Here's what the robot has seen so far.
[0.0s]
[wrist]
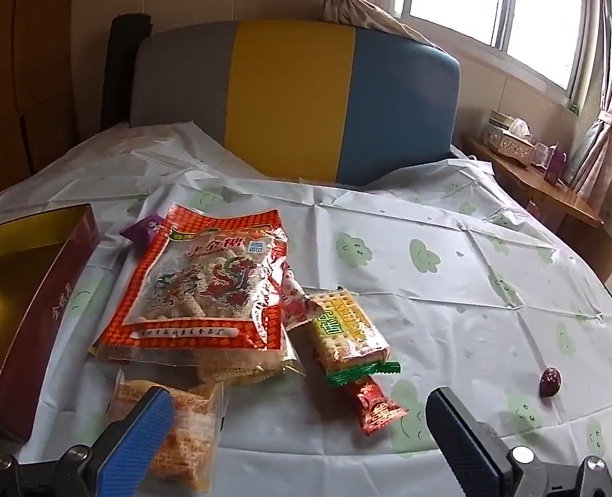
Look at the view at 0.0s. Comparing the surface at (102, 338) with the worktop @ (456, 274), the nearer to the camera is the surface at (102, 338).
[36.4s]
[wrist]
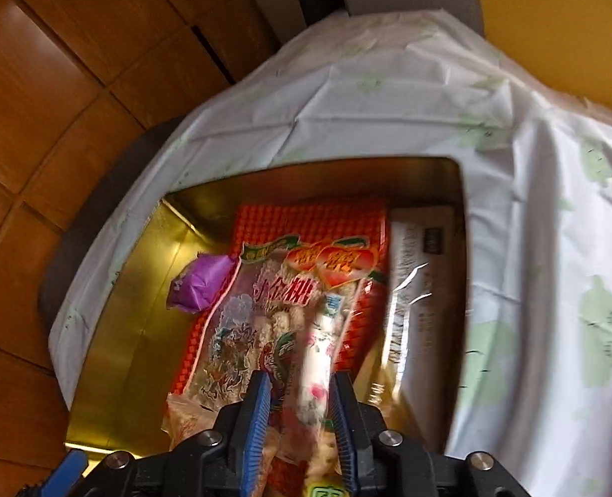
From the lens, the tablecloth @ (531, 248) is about 16.2 centimetres away.
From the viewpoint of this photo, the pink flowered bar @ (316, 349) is 15.3 centimetres away.
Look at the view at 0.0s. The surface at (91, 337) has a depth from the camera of 21.9 centimetres.
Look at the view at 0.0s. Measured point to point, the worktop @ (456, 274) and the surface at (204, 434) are 34.3 centimetres apart.
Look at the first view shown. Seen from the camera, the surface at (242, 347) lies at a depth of 18.9 centimetres.
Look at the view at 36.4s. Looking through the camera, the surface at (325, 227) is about 22.4 centimetres away.
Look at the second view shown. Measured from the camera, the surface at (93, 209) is 56.4 centimetres away.
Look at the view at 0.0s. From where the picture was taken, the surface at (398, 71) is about 83.6 centimetres away.
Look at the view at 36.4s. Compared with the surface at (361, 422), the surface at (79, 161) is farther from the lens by 56.5 centimetres.
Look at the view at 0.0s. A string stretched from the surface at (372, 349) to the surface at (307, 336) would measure 6.4 centimetres.
